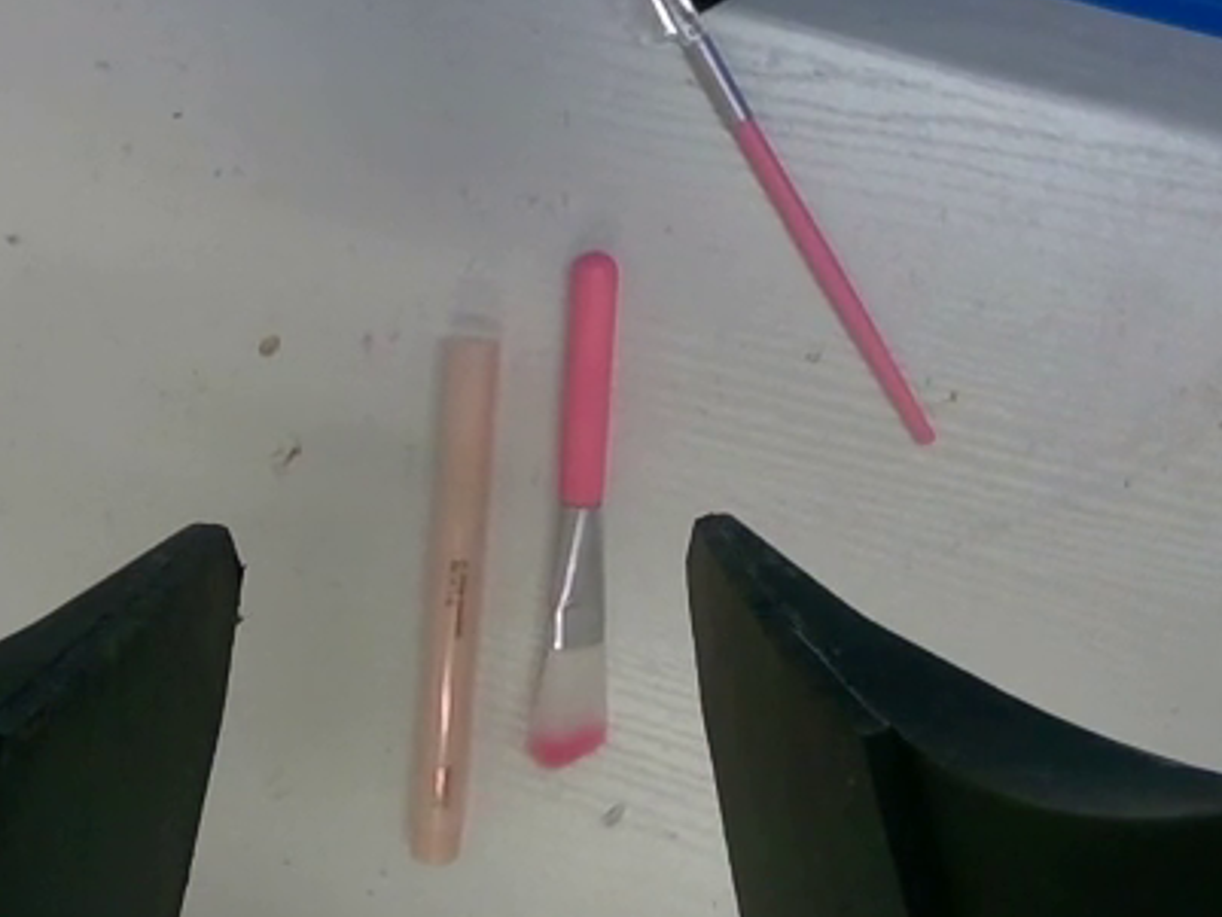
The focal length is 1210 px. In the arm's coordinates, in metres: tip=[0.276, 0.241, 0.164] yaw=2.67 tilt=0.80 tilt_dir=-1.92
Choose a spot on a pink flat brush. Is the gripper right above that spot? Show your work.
Pink flat brush: at (583, 528)
Spot straight below the gripper: (558, 420)
Gap right in the image ≈ 0.006 m
Gap up in the image ≈ -0.026 m
Image right, in the arm's axes = (cos(yaw), sin(yaw)) = (cos(2.67), sin(2.67)) = (-0.891, 0.454)
Image up, in the arm's axes = (-sin(yaw), cos(yaw)) = (-0.454, -0.891)
Move = gap right × image right + gap up × image up = 0.006 × (-0.891, 0.454) + (-0.026) × (-0.454, -0.891) = (0.006, 0.026) m
Goal = tip + move = (0.276, 0.241) + (0.006, 0.026) = (0.282, 0.267) m
Distance to move = √(0.006² + 0.026²) = 0.027 m
Lined up (within 0.02 m)? 0.027 ≥ 0.02, so no
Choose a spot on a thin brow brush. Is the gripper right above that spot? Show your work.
Thin brow brush: at (818, 248)
Spot straight below the gripper: (558, 420)
Gap right in the image ≈ 0.060 m
Gap up in the image ≈ 0.039 m
Image right, in the arm's axes = (cos(yaw), sin(yaw)) = (cos(2.67), sin(2.67)) = (-0.891, 0.454)
Image up, in the arm's axes = (-sin(yaw), cos(yaw)) = (-0.454, -0.891)
Move = gap right × image right + gap up × image up = 0.060 × (-0.891, 0.454) + 0.039 × (-0.454, -0.891) = (-0.071, -0.008) m
Goal = tip + move = (0.276, 0.241) + (-0.071, -0.008) = (0.205, 0.233) m
Distance to move = √((-0.071)² + (-0.008)²) = 0.071 m
Lined up (within 0.02 m)? 0.071 ≥ 0.02, so no
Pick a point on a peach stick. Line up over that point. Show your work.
Peach stick: at (455, 595)
Spot straight below the gripper: (558, 420)
Gap right in the image ≈ -0.026 m
Gap up in the image ≈ -0.044 m
Image right, in the arm's axes = (cos(yaw), sin(yaw)) = (cos(2.67), sin(2.67)) = (-0.891, 0.454)
Image up, in the arm's axes = (-sin(yaw), cos(yaw)) = (-0.454, -0.891)
Move = gap right × image right + gap up × image up = -0.026 × (-0.891, 0.454) + (-0.044) × (-0.454, -0.891) = (0.043, 0.027) m
Goal = tip + move = (0.276, 0.241) + (0.043, 0.027) = (0.319, 0.268) m
Distance to move = √(0.043² + 0.027²) = 0.051 m
Lined up to begin with (within 0.02 m)? 0.051 ≥ 0.02, so no
